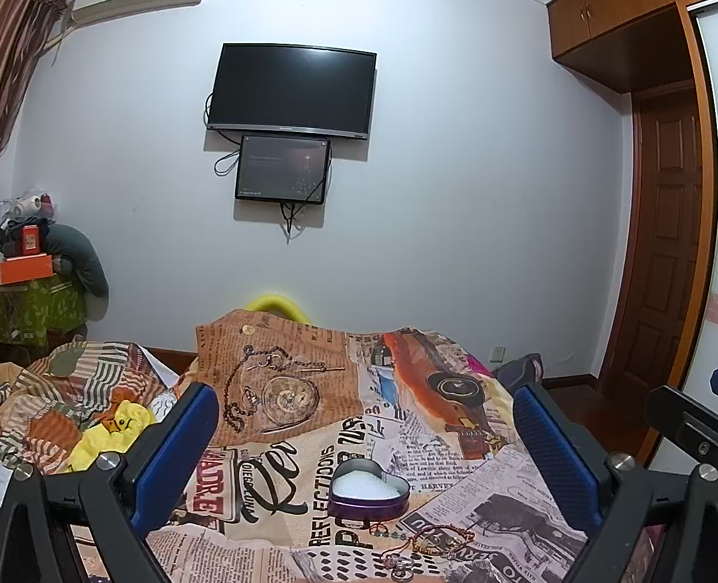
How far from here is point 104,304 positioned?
148.0cm

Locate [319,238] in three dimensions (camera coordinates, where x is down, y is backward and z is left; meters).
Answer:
(-0.239, -1.591, 0.180)

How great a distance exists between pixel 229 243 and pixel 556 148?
1.814 m

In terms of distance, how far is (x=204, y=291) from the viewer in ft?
5.113

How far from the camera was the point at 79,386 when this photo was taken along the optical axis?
77.7 cm

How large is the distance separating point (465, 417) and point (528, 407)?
2.466ft

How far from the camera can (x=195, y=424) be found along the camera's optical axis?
0.095 m

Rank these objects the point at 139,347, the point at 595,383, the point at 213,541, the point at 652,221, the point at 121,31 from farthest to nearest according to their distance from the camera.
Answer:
the point at 595,383
the point at 652,221
the point at 121,31
the point at 139,347
the point at 213,541

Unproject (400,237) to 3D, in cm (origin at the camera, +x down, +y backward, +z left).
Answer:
(-25.6, -164.3, -19.6)

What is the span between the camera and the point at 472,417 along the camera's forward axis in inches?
30.31

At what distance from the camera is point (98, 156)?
1.320m

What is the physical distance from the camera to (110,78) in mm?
1237

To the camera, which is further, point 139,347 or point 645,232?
point 645,232

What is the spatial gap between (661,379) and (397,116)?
2018mm

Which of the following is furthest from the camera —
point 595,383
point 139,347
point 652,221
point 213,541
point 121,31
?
point 595,383

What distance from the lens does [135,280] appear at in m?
1.488

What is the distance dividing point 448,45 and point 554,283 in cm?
144.5

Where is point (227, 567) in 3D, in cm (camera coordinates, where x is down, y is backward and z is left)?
(26.7, -24.6, 12.8)

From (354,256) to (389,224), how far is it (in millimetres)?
220

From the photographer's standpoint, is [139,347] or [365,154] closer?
[139,347]

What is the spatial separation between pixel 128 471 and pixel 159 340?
179.1cm

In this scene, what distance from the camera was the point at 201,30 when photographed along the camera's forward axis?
127.1 cm

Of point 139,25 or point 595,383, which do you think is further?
point 595,383
